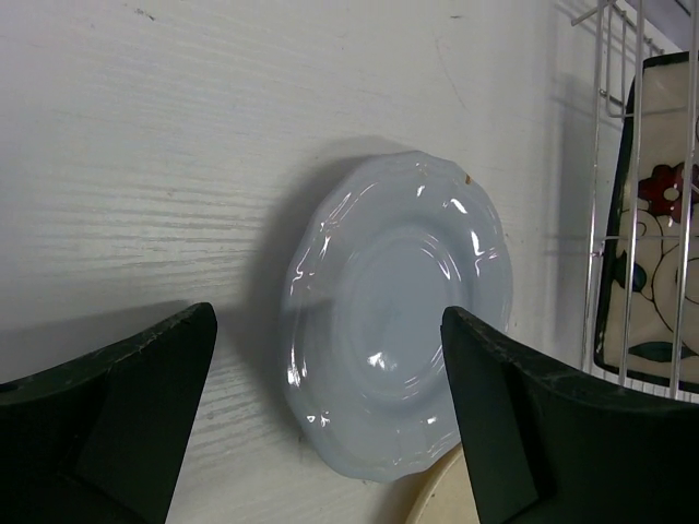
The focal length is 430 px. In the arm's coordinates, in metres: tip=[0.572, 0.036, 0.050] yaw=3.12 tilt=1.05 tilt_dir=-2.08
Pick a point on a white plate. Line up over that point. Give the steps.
White plate: at (404, 245)
Spot straight below the gripper: (283, 307)
Error right in the picture ≈ 0.068 m
Error up in the picture ≈ 0.026 m
Picture right, in the arm's axes = (cos(yaw), sin(yaw)) = (cos(3.12), sin(3.12)) = (-1.000, 0.022)
Picture up, in the arm's axes = (-sin(yaw), cos(yaw)) = (-0.022, -1.000)
Move = error right * picture right + error up * picture up = 0.068 * (-1.000, 0.022) + 0.026 * (-0.022, -1.000) = (-0.069, -0.025) m
Target = tip + move = (0.572, 0.036) + (-0.069, -0.025) = (0.503, 0.011) m
Distance to move = sqrt((-0.069)^2 + (-0.025)^2) = 0.073 m
Lined up before moving (within 0.02 m)? 0.073 >= 0.02, so no
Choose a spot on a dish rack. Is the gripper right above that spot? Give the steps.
Dish rack: at (619, 27)
Spot straight below the gripper: (283, 307)
Error right in the picture ≈ 0.323 m
Error up in the picture ≈ 0.218 m
Picture right, in the arm's axes = (cos(yaw), sin(yaw)) = (cos(3.12), sin(3.12)) = (-1.000, 0.022)
Picture up, in the arm's axes = (-sin(yaw), cos(yaw)) = (-0.022, -1.000)
Move = error right * picture right + error up * picture up = 0.323 * (-1.000, 0.022) + 0.218 * (-0.022, -1.000) = (-0.328, -0.211) m
Target = tip + move = (0.572, 0.036) + (-0.328, -0.211) = (0.244, -0.175) m
Distance to move = sqrt((-0.328)^2 + (-0.211)^2) = 0.390 m
Lined up (within 0.02 m)? 0.390 >= 0.02, so no
